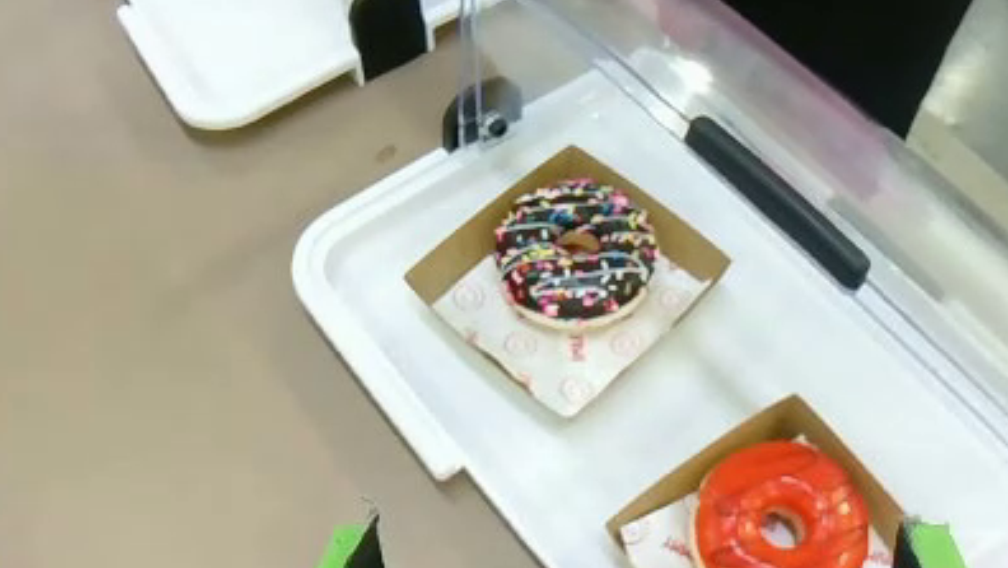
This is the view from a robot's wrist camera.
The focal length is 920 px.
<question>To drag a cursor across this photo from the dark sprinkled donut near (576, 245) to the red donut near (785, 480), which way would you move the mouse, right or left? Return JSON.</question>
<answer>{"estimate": "right"}</answer>
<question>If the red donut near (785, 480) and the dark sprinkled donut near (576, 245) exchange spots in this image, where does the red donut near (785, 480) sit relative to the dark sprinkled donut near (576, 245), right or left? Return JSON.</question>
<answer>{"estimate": "left"}</answer>
